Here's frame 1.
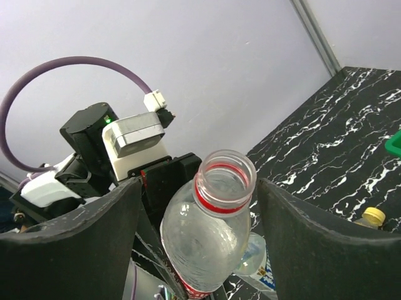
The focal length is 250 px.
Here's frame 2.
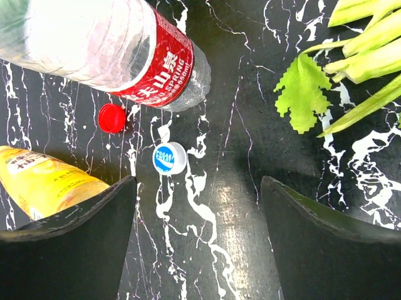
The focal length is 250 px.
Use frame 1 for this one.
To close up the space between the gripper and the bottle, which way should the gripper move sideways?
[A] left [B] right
[B] right
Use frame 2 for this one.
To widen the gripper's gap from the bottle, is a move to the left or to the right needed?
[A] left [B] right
[B] right
